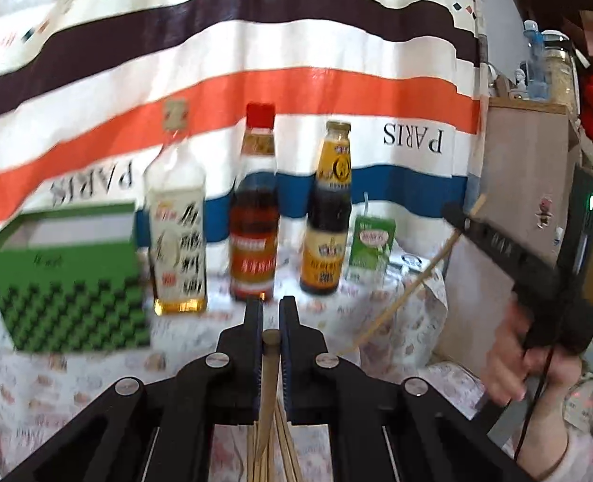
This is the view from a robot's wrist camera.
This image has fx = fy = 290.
How far is the spot at pixel [396, 53] from where the picture was taken, in centimeters? Use a full sentence. Answer: The camera sees the spot at pixel [396, 53] at a depth of 37.1 centimeters.
Which sits in front relative to the camera, the spot at pixel [275, 347] or the spot at pixel [154, 126]? Use a full sentence. Answer: Checking the spot at pixel [275, 347] against the spot at pixel [154, 126], the one with less depth is the spot at pixel [275, 347].
Next: the spot at pixel [69, 280] or the spot at pixel [436, 447], which is closer to the camera? Use a full sentence. Answer: Measured from the camera, the closer of the spot at pixel [69, 280] and the spot at pixel [436, 447] is the spot at pixel [436, 447].
Is the spot at pixel [377, 335] out past 120 centimeters from the camera? Yes or no? Answer: No.
What depth would a depth sensor at the camera report for the spot at pixel [393, 143], in centimeters? Use a full sentence. Answer: The scene depth at the spot at pixel [393, 143] is 43.5 centimeters.
